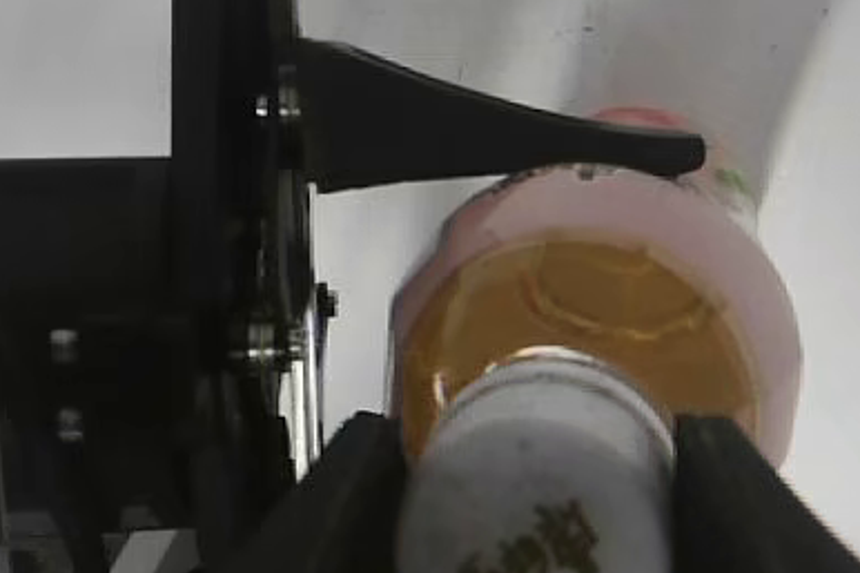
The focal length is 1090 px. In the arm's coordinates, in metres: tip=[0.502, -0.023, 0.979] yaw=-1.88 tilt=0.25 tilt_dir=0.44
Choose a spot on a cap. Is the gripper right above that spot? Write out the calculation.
Cap: at (535, 558)
Going straight down, the gripper lands at: (540, 501)
Gap right in the image ~ 0.001 m
Gap up in the image ~ -0.001 m
Image right, in the arm's axes = (cos(yaw), sin(yaw)) = (cos(-1.88), sin(-1.88)) = (-0.304, -0.953)
Image up, in the arm's axes = (-sin(yaw), cos(yaw)) = (0.953, -0.304)
Move = gap right * image right + gap up * image up = 0.001 * (-0.304, -0.953) + (-0.001) * (0.953, -0.304) = (-0.001, -0.001) m
Target = tip + move = (0.502, -0.023) + (-0.001, -0.001) = (0.501, -0.024) m
Distance to move = sqrt((-0.001)**2 + (-0.001)**2) = 0.001 m
Lined up (within 0.02 m)? 0.001 < 0.02, so yes
